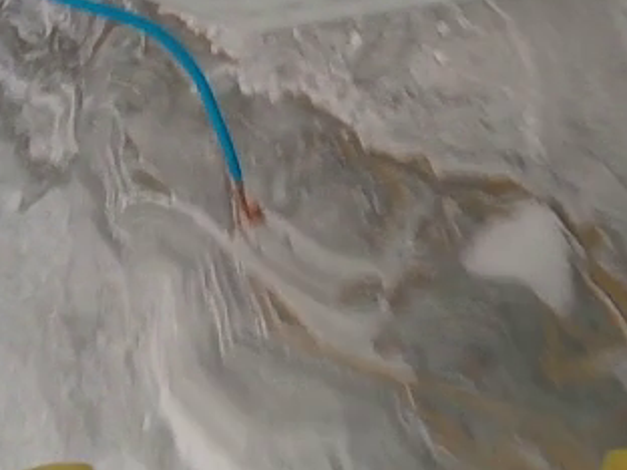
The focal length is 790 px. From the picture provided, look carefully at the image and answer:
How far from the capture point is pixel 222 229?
0.591 feet

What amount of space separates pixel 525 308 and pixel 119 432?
0.094m

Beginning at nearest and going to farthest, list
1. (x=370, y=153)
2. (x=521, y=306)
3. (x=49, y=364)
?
(x=521, y=306)
(x=370, y=153)
(x=49, y=364)

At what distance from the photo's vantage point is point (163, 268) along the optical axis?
18.5 cm

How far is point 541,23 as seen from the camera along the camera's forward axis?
0.518 ft

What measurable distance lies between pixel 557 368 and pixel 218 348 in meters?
0.072

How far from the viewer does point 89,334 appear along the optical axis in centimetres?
18.9

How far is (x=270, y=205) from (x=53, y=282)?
0.063 meters

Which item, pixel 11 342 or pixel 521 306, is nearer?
pixel 521 306

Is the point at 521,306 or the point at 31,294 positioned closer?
the point at 521,306

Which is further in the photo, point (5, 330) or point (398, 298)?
point (5, 330)

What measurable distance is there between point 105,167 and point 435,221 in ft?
0.298

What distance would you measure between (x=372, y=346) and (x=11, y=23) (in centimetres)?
15.7

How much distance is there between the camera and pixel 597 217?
0.143 meters

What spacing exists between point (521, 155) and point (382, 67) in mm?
39

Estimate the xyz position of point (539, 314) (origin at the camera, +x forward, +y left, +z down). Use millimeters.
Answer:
(143, -41, 14)

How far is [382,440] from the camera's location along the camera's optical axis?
0.492 ft

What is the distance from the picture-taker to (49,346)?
0.637 ft

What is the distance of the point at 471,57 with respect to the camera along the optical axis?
0.163m

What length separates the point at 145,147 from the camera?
19.8cm

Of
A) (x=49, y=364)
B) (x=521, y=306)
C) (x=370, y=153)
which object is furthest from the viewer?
(x=49, y=364)

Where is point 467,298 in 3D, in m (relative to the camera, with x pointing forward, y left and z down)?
(0.150, -0.029, 0.012)

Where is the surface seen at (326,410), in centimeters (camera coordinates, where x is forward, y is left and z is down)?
(15.7, -0.3, 3.5)
